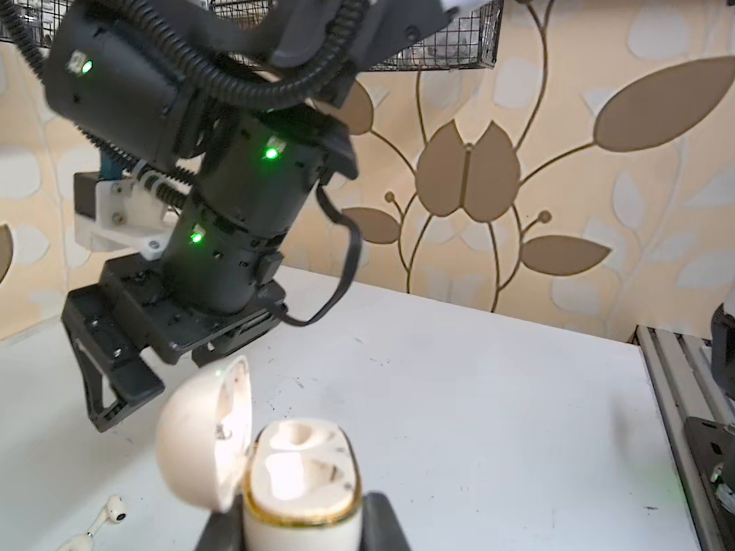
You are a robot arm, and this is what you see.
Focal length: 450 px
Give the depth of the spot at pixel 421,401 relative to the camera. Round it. 48 centimeters
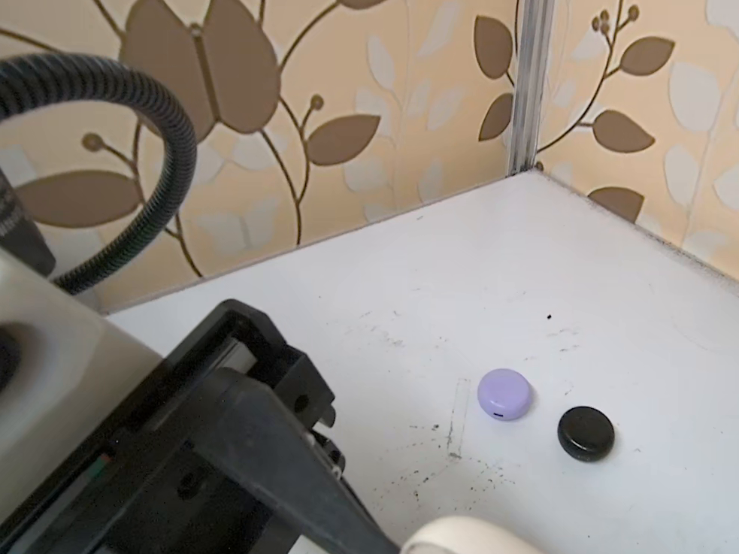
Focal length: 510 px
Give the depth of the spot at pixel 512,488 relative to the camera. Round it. 38 centimeters
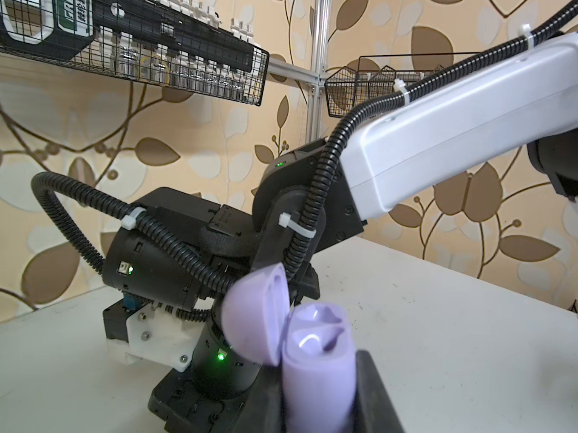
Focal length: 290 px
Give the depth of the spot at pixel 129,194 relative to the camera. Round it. 57 centimeters
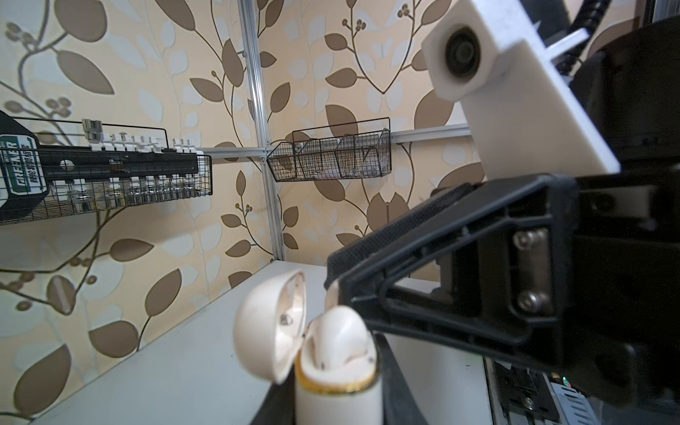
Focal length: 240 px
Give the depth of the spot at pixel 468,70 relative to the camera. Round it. 10 centimeters
